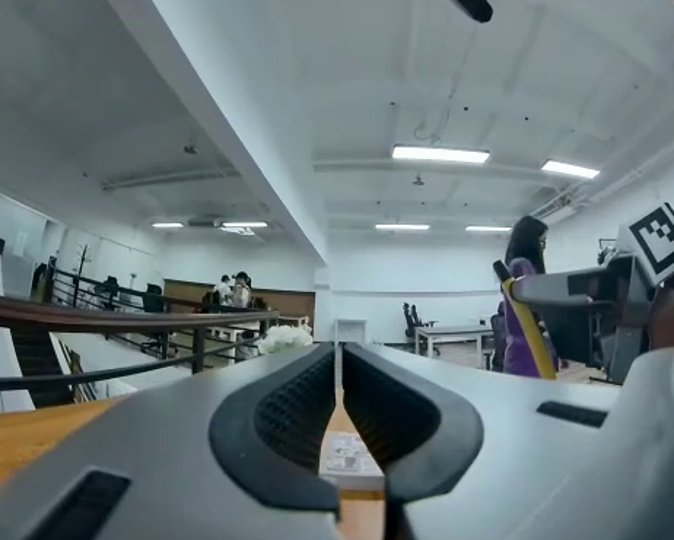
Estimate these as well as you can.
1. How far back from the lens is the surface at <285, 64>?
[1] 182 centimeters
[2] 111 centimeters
1
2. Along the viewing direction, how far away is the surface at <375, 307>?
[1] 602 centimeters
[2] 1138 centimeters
1
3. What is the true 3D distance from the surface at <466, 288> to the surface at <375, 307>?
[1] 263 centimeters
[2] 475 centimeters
1
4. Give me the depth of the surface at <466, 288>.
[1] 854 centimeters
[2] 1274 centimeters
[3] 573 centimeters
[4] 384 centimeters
3
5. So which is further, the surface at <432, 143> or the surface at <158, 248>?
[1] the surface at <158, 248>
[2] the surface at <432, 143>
1
